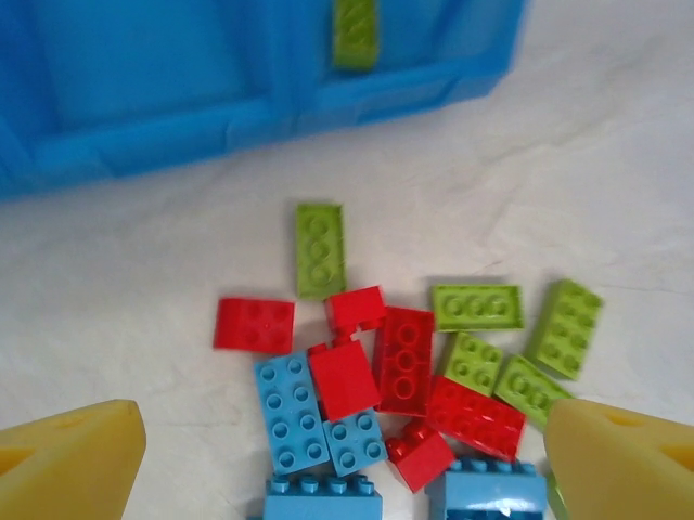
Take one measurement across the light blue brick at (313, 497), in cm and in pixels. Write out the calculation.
Real size ≈ 6.1 cm
Edges: (266, 497), (380, 497)
Size in pixels = 380 − 266 = 114 px
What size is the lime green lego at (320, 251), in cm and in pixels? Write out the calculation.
Real size ≈ 6.3 cm
Edges: (318, 204), (322, 298)
Size in pixels = √((322 − 318)² + (298 − 204)²) = 94 px
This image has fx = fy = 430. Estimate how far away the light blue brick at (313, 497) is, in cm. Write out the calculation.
Depth = focal length × real size ÷ size in pixels = 430 × 6.1 ÷ 114 = 23.0 cm
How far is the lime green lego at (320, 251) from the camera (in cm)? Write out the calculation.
Depth = focal length × real size ÷ size in pixels = 430 × 6.3 ÷ 94 = 28.8 cm
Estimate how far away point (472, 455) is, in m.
0.27
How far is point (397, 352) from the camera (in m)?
0.26
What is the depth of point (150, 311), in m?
0.26
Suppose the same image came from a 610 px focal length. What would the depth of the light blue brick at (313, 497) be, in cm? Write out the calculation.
Depth = focal length × real size ÷ size in pixels = 610 × 6.1 ÷ 114 = 32.6 cm
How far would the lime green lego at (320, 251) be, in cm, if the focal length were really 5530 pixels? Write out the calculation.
Depth = focal length × real size ÷ size in pixels = 5530 × 6.3 ÷ 94 = 370.6 cm
